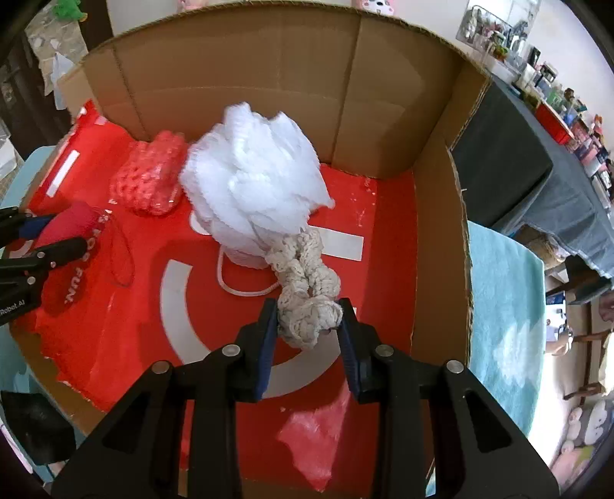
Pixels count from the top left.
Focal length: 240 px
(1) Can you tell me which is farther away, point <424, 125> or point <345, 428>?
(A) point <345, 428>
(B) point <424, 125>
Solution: B
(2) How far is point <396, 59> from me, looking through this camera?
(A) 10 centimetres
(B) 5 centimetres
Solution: A
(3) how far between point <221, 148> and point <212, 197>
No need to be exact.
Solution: 3 centimetres
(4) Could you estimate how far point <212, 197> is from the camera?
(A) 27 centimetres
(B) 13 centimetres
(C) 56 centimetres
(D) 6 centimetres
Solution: B
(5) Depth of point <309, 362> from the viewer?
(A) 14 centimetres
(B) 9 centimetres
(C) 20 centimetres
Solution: A
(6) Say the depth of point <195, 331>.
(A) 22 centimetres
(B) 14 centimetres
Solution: B
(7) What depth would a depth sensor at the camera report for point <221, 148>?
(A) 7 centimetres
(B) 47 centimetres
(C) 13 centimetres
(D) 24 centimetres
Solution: C
